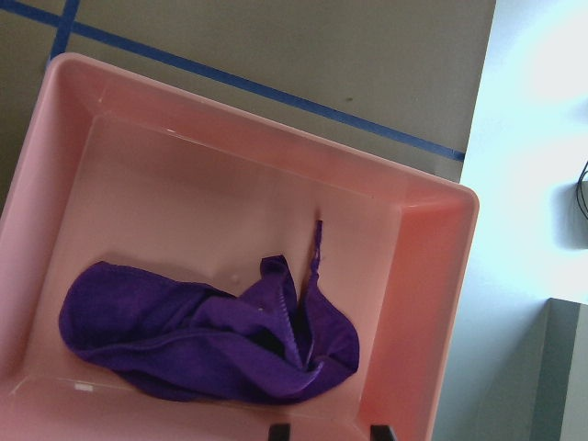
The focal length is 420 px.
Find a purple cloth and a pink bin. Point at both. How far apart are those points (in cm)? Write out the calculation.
Purple cloth: pixel (202, 335), depth ≈ 36.5 cm
Pink bin: pixel (417, 304), depth ≈ 38.4 cm
Difference in the image plane ≈ 19.2 cm
Depth difference = 38.4 - 36.5 = 1.9 cm
Straight-line distance = √(difference in the image plane² + depth difference²) = √(19.2² + 1.9²) = 19.3 cm
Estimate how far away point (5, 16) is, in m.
0.346
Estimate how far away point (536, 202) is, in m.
1.546
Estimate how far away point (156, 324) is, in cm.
36.7
